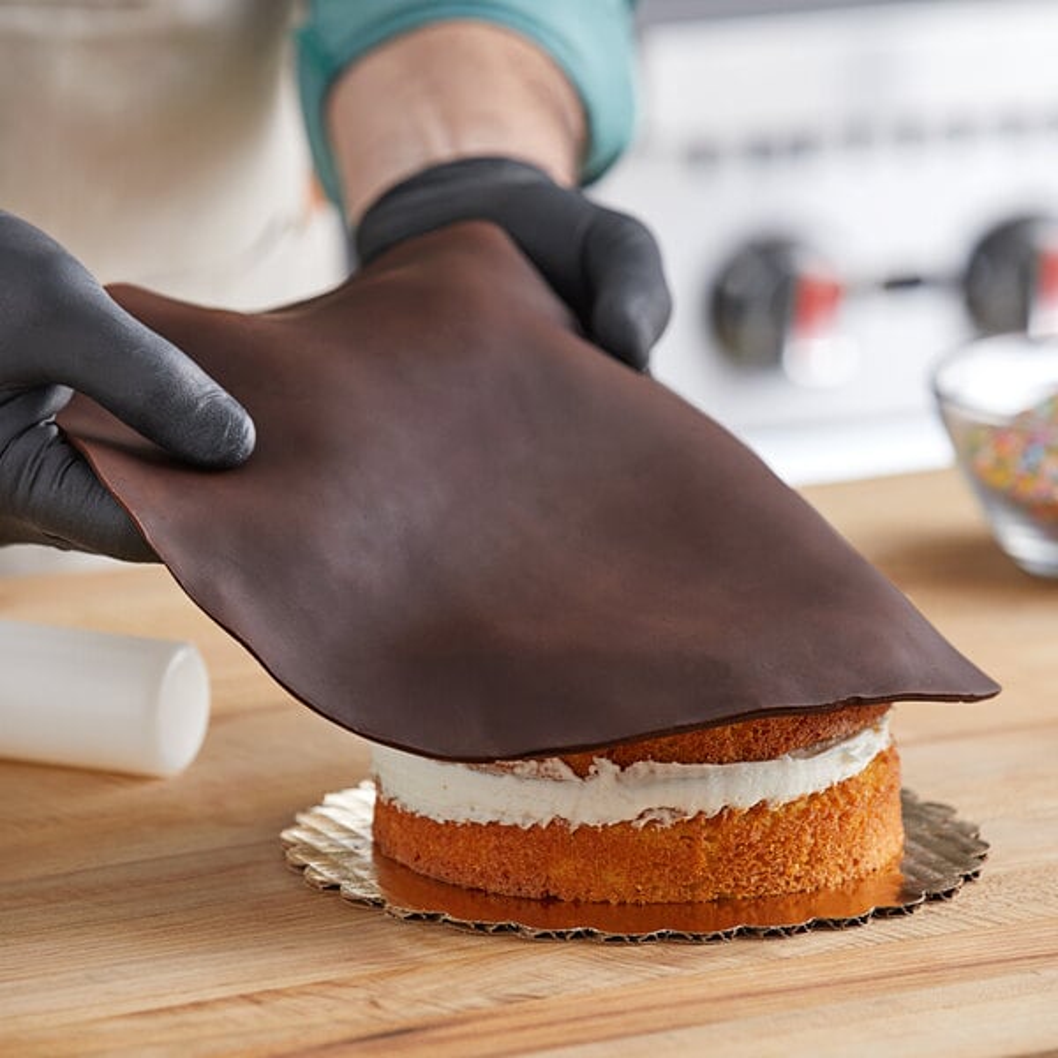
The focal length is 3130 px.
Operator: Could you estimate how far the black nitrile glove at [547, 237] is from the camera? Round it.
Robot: 107 centimetres
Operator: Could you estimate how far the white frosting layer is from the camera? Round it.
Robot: 88 centimetres
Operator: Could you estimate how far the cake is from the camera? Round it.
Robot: 89 centimetres
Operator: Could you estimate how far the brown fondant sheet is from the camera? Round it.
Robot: 90 centimetres
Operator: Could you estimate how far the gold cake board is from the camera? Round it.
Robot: 88 centimetres
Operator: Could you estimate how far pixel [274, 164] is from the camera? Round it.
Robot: 137 centimetres
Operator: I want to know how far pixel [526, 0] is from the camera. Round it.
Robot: 125 centimetres
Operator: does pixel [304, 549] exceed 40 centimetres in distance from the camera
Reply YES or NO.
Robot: YES
